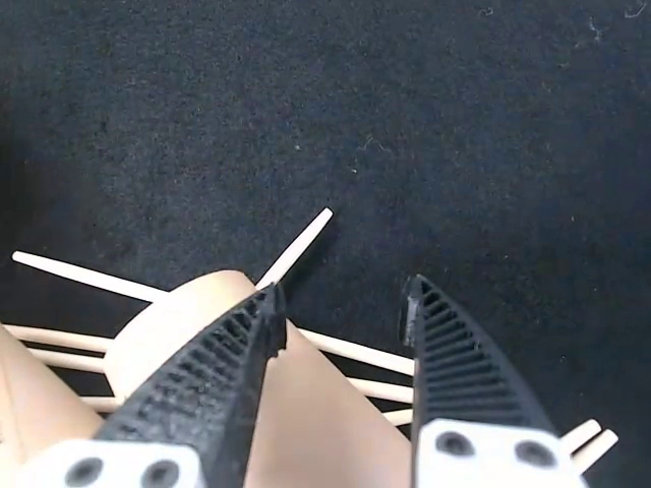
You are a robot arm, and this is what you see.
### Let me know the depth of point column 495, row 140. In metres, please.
The camera is 0.194m from point column 495, row 140.

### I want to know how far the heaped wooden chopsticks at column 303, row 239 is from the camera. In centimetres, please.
The camera is 19.5cm from the heaped wooden chopsticks at column 303, row 239.

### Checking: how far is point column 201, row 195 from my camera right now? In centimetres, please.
Its depth is about 20.6cm.

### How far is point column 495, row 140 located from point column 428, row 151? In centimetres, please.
Around 2.8cm.

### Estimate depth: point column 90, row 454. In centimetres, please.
It's roughly 7.5cm from the lens.

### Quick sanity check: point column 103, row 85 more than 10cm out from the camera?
yep

